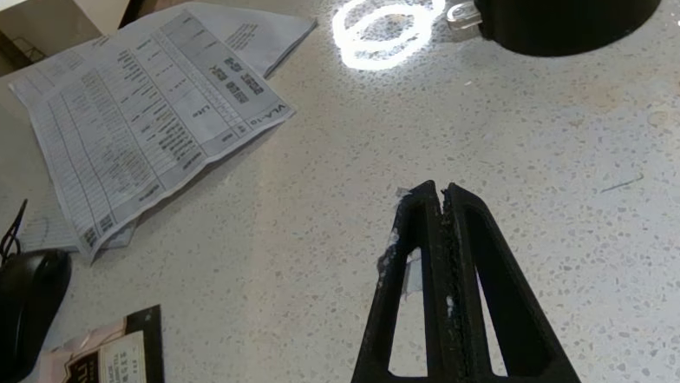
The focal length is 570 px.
The computer mouse seen at column 10, row 316 closer than 30 inches to the lens?

Yes.

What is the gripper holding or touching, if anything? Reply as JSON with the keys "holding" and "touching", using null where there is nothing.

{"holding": null, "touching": null}

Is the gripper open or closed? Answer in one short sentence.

The gripper is closed, or very nearly so.

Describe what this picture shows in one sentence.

A black gripper is seen above a pale speckled countertop, with printed papers, a computer mouse, a small packet and a dark rounded object around the edges.

which one is more distant point column 622, row 342 or point column 320, row 207

Point column 320, row 207.

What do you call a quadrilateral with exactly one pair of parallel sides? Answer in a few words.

A trapezoid (trapezium in British English)

